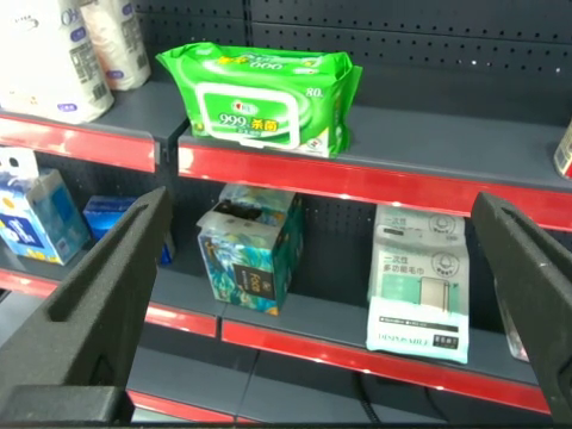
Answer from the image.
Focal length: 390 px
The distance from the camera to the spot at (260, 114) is 414 millimeters.
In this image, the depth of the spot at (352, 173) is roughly 443 millimeters.
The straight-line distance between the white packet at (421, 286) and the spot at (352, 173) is 348 millimeters.
